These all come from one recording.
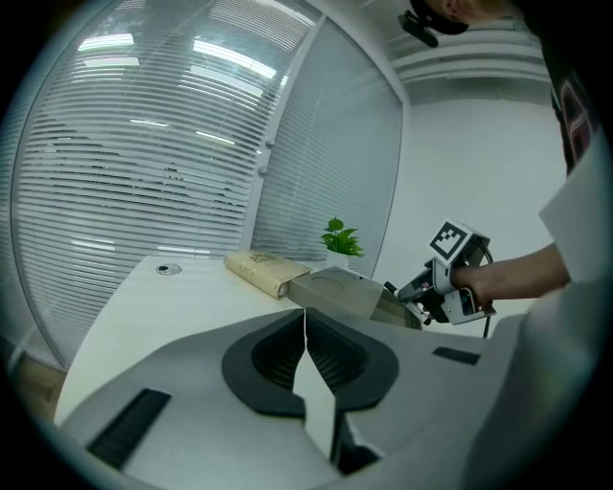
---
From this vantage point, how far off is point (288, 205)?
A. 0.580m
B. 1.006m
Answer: A
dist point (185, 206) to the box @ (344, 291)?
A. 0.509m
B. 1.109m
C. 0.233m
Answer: A
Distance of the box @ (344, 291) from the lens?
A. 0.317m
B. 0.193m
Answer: A
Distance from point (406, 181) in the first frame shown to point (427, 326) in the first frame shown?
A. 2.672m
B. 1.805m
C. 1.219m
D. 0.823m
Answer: C
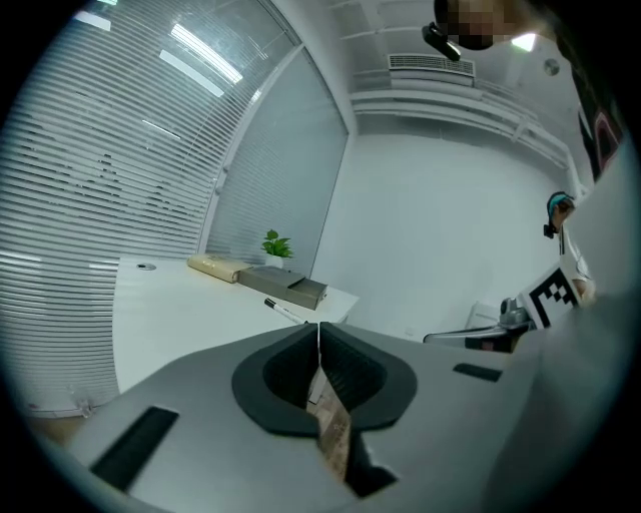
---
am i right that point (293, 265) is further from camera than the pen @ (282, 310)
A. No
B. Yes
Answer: B
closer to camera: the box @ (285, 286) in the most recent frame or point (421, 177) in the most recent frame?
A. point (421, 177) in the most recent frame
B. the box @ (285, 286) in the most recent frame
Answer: B
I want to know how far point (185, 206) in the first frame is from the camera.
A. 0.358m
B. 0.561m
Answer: A
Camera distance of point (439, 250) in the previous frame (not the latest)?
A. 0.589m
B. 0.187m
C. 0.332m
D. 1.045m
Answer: B
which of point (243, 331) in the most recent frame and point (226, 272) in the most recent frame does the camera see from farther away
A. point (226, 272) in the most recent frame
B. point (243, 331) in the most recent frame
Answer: A
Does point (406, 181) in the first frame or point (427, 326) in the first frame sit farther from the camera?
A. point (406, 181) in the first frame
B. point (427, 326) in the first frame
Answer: A
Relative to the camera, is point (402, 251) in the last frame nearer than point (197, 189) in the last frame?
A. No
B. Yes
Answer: A
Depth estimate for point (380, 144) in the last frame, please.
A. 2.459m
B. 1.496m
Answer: B
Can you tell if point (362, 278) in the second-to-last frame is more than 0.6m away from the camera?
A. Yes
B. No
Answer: B
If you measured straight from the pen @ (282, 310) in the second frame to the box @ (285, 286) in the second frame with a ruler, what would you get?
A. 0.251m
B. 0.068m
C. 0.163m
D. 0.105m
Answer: D
